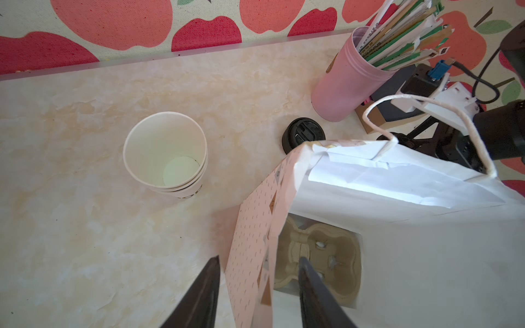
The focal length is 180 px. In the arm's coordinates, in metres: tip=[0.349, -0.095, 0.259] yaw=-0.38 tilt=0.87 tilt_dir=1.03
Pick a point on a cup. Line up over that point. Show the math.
Cup: at (165, 154)
Spot straight below the gripper: (230, 248)
Gap right in the picture: about -0.110 m
Gap up in the picture: about 0.128 m
Picture right, in the arm's axes = (cos(yaw), sin(yaw)) = (cos(-0.38), sin(-0.38)) = (0.929, -0.371)
Picture up, in the arm's axes = (-sin(yaw), cos(yaw)) = (0.371, 0.929)
Move = gap right * picture right + gap up * picture up = -0.110 * (0.929, -0.371) + 0.128 * (0.371, 0.929) = (-0.055, 0.160) m
Target = tip + move = (0.349, -0.095) + (-0.055, 0.160) = (0.294, 0.065) m
Distance to move = sqrt((-0.055)^2 + 0.160^2) = 0.169 m
Lined up already (within 0.02 m)? 0.169 >= 0.02, so no
